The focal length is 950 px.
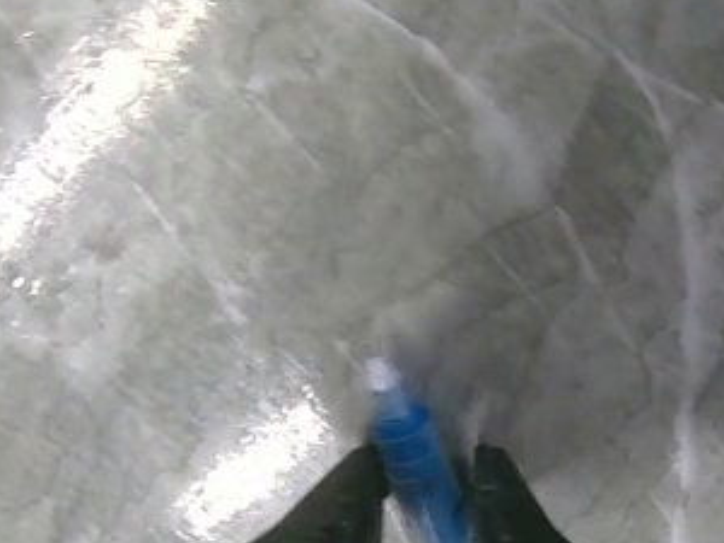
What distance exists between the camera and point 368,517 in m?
0.133

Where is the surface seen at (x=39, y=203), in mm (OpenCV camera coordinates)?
(-45, -9, 139)

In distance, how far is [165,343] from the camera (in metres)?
0.145

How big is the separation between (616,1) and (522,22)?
0.012m

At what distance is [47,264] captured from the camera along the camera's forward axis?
142 millimetres

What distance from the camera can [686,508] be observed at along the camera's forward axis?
0.145m

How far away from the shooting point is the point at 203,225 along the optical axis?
0.449 ft

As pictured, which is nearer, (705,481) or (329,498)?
(329,498)

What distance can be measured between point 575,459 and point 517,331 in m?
0.024

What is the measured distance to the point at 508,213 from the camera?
13.0 centimetres

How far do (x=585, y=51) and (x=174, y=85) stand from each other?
0.053 meters

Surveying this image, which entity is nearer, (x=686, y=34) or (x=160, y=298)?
(x=686, y=34)

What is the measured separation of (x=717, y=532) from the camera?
147mm

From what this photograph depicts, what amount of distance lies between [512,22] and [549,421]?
59mm

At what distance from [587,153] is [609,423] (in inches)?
1.68

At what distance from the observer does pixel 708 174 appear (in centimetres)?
12.4

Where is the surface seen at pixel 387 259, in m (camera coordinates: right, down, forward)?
(0.004, -0.002, 0.135)

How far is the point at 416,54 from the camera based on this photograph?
0.404 feet

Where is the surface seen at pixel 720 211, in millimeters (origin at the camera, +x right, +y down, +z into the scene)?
(49, -8, 126)

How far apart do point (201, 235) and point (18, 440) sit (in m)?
0.050

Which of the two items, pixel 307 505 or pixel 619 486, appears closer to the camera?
pixel 307 505
